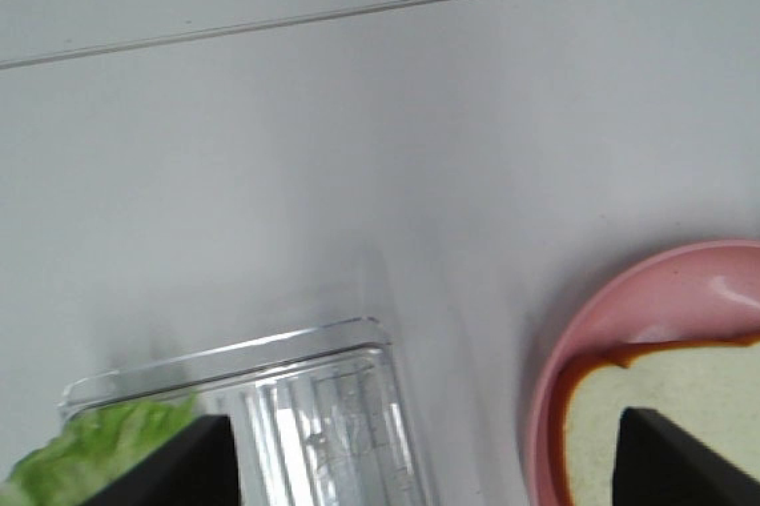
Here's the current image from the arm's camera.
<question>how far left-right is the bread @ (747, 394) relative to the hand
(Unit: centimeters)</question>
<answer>15.3 right</answer>
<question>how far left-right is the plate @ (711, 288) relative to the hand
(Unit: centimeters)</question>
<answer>14.8 right</answer>
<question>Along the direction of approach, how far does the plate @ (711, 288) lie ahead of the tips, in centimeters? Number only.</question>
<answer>20.6</answer>
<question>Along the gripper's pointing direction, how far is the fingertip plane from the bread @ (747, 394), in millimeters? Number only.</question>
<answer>166</answer>
